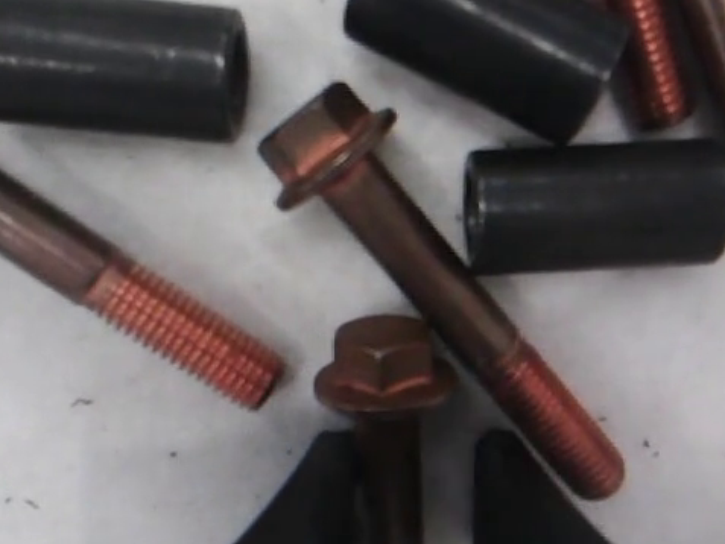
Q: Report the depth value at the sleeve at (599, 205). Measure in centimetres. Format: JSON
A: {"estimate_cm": 10.5}
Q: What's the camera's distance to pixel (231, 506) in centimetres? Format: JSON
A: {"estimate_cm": 13.3}
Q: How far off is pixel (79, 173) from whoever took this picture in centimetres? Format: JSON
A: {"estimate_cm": 11.9}
